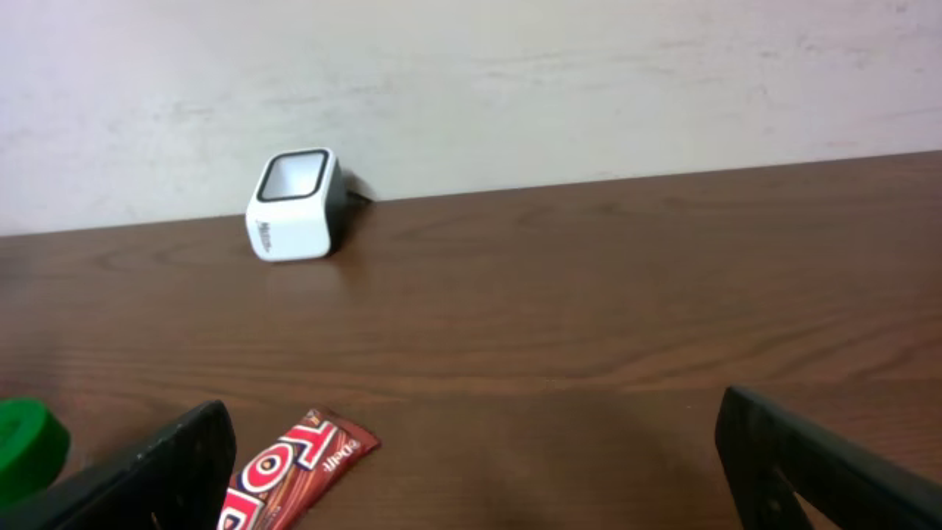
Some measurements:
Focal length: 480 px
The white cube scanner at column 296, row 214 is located 41.8 centimeters from the end effector's fingertips.
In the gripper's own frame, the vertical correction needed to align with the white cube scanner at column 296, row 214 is 8.0 centimeters down.
